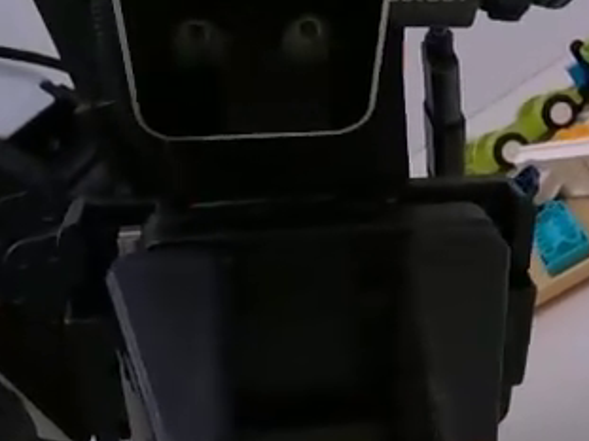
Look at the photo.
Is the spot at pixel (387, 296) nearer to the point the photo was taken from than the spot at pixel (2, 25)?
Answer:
Yes.
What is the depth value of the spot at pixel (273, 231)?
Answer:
About 14.2 cm.
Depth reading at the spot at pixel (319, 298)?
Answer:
About 14.5 cm.
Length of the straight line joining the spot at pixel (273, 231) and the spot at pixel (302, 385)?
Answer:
About 3.2 cm.
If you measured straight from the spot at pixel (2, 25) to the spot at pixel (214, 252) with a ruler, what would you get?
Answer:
About 73.4 cm.
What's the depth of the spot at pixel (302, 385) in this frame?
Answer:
About 14.8 cm.
